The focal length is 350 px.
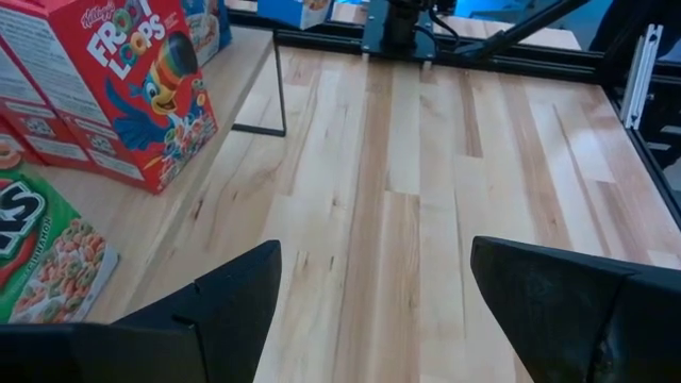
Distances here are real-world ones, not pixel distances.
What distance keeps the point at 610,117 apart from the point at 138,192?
668 millimetres

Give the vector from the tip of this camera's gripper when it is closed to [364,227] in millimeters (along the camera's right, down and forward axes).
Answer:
(14, 19, 291)

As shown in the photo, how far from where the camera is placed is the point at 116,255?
196 mm

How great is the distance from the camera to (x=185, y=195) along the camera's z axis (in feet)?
0.761

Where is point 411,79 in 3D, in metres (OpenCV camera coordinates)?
(0.114, -0.196, 0.584)

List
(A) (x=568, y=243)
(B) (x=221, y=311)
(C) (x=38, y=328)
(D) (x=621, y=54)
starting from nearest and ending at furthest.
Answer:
(C) (x=38, y=328)
(B) (x=221, y=311)
(A) (x=568, y=243)
(D) (x=621, y=54)

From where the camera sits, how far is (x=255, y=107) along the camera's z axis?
51.8 cm

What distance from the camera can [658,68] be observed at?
612 millimetres

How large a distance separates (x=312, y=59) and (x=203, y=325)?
60.6cm

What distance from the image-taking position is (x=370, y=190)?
0.434 m

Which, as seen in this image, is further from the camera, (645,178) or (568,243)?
(645,178)

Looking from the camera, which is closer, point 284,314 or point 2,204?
point 2,204

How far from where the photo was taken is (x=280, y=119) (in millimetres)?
504

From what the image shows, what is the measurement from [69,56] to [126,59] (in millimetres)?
26

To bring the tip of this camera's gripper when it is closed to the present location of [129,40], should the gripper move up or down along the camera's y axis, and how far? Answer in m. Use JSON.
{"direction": "up", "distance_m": 0.096}

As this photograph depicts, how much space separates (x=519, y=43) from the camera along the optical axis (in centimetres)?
62.9

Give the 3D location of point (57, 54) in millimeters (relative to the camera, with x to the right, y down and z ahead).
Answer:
(-126, -62, 151)

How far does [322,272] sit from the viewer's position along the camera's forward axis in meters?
0.363

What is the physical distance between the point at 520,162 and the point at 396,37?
296 millimetres

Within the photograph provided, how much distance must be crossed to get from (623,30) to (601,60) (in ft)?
0.195

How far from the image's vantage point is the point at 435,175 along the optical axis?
1.493 ft

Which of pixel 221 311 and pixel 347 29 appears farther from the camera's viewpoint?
pixel 347 29

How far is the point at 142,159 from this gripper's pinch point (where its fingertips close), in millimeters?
167

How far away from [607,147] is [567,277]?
0.566 metres

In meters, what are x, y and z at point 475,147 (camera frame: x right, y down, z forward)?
(0.188, -0.068, 0.492)

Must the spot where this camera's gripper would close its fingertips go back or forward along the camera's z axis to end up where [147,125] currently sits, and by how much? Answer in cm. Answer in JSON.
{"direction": "forward", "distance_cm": 8.8}

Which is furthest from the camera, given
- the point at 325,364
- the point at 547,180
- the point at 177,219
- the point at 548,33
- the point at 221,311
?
the point at 548,33
